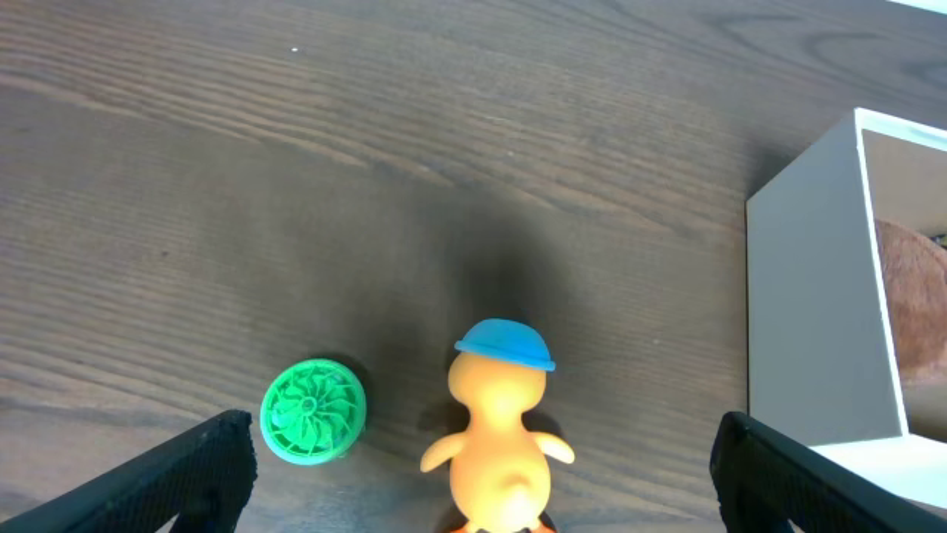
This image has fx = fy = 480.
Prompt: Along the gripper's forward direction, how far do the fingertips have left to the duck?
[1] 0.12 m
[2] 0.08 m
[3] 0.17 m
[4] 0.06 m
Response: 2

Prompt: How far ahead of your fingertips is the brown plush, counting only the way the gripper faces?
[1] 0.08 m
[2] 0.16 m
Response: 2

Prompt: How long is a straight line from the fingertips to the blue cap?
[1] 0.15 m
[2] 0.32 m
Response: 1

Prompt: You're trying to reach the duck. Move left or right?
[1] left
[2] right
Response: 2

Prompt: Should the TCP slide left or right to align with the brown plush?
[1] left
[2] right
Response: 2

